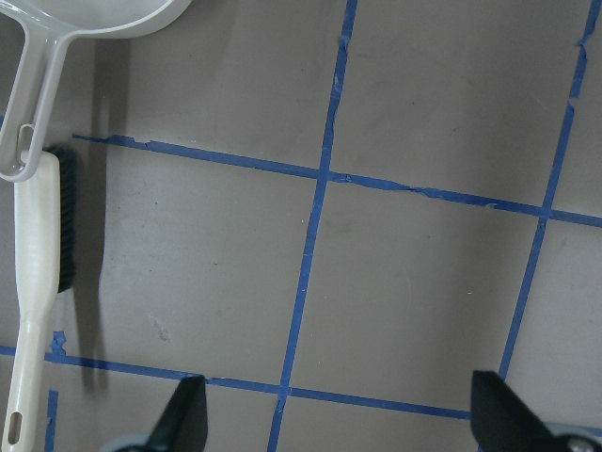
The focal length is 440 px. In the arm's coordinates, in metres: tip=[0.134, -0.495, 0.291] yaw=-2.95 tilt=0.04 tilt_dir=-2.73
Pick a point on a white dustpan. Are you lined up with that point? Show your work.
White dustpan: at (51, 23)
Spot straight below the gripper: (304, 251)
Gap right in the image ≈ -0.224 m
Gap up in the image ≈ 0.219 m
Image right, in the arm's axes = (cos(yaw), sin(yaw)) = (cos(-2.95), sin(-2.95)) = (-0.982, -0.190)
Image up, in the arm's axes = (-sin(yaw), cos(yaw)) = (0.190, -0.982)
Move = gap right * image right + gap up * image up = -0.224 * (-0.982, -0.190) + 0.219 * (0.190, -0.982) = (0.262, -0.172) m
New position = tip + move = (0.134, -0.495) + (0.262, -0.172) = (0.396, -0.667) m
Length of the move = sqrt(0.262^2 + (-0.172)^2) = 0.313 m
Lined up (within 0.02 m)? 0.313 >= 0.02, so no
